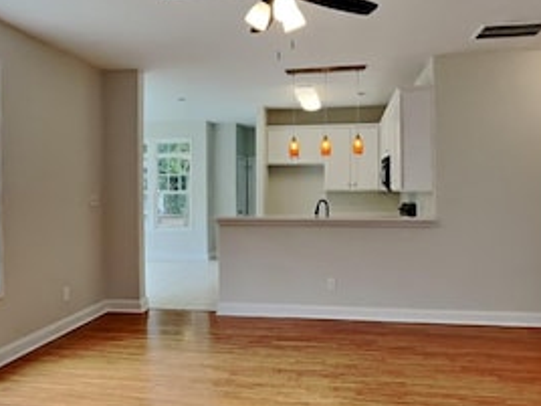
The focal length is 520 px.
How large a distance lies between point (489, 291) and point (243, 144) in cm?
624

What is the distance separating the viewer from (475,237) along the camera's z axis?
502 cm

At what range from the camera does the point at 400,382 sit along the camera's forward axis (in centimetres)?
356

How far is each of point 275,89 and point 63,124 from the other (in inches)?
112

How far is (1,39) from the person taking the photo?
12.9 ft

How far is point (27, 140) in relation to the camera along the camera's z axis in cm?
433

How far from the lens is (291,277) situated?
17.8 ft

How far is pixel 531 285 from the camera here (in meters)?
4.93

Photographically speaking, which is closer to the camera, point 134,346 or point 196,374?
point 196,374

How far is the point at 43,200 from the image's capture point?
15.0 ft

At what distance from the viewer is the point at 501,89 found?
192 inches

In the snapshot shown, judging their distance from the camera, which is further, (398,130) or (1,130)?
(398,130)

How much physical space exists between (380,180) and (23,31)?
5.11 m

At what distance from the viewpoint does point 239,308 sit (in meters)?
5.49

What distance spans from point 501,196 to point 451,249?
68cm

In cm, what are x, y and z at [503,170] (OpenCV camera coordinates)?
(219, -31, 492)

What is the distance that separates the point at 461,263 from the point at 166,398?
3126 mm

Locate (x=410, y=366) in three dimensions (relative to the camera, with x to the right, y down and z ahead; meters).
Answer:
(1.03, 1.20, 3.88)

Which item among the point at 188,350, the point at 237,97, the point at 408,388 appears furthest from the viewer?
the point at 237,97

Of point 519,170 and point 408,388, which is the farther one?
point 519,170

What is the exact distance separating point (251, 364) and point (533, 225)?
2945 mm

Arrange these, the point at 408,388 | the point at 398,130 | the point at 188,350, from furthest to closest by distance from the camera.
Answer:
the point at 398,130, the point at 188,350, the point at 408,388

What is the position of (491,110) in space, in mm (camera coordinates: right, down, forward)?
(2080, -878, 4909)
